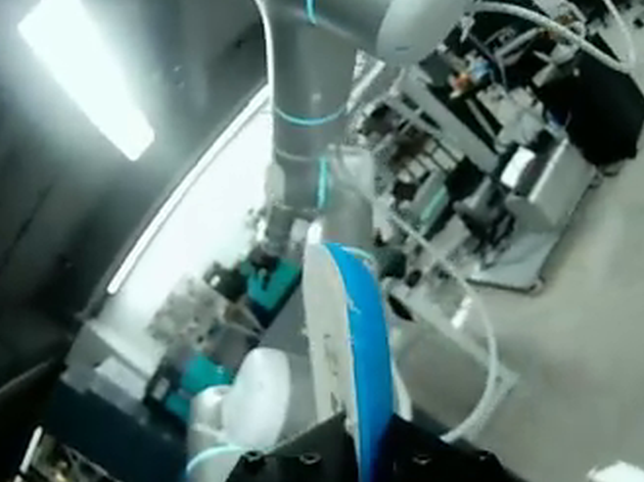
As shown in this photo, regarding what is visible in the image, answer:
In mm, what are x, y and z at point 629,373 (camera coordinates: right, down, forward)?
(952, 403, 982)

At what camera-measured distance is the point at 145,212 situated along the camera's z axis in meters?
4.982

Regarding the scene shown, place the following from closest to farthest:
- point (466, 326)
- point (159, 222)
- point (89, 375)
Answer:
point (89, 375)
point (466, 326)
point (159, 222)

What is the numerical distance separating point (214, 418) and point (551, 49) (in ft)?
7.675

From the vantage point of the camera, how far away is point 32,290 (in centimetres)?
413.8

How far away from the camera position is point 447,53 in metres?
2.074

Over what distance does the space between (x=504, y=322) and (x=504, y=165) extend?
2.395ft

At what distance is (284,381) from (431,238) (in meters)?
2.990

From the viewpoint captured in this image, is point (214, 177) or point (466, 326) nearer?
point (466, 326)

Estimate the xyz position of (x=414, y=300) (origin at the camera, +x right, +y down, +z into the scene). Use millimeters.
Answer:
(308, 200, 1356)

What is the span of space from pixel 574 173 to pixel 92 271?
5.368 m

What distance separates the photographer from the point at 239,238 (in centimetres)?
521.8

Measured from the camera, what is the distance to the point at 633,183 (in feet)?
4.924

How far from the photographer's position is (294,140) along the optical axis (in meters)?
0.482

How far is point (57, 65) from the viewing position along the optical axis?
150.0 cm

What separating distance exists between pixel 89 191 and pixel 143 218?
3.072 feet

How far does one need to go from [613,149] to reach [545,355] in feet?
3.731

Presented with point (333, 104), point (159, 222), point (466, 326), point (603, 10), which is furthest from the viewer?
point (159, 222)

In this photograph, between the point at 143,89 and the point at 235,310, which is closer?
the point at 143,89

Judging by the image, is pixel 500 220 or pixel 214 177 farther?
pixel 214 177

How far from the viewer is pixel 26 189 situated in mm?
2974

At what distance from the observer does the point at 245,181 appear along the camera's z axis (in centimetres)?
524.9

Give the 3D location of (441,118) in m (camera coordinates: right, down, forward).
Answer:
(0.595, -0.632, 1.987)
